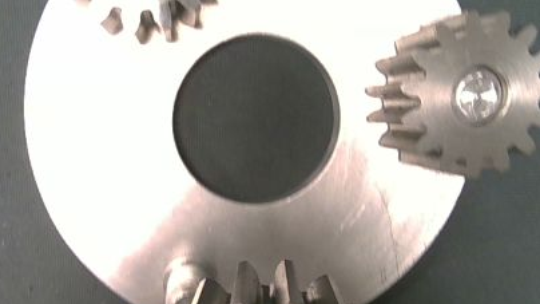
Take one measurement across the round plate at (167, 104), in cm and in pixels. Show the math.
Real size ≈ 10.7 cm
Edges: (25, 107), (375, 101)
Size in the image = √((375 − 25)² + (107 − 101)²) = 350 px
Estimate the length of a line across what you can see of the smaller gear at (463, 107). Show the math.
Real size ≈ 4.1 cm
Edges: (463, 14), (463, 174)
Size in the image = 174 − 14 = 160 px
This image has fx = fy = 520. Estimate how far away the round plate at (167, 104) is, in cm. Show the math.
Distance = focal length × real size ÷ size in the image = 520 × 10.7 ÷ 350 = 15.9 cm
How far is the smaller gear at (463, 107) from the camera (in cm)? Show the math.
Distance = focal length × real size ÷ size in the image = 520 × 4.1 ÷ 160 = 13.3 cm
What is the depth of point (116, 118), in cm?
15.8
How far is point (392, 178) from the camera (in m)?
0.166
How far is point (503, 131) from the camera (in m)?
0.137
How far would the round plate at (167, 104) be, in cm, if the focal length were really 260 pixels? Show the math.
Distance = focal length × real size ÷ size in the image = 260 × 10.7 ÷ 350 = 7.9 cm
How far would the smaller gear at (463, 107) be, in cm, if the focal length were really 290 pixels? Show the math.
Distance = focal length × real size ÷ size in the image = 290 × 4.1 ÷ 160 = 7.4 cm
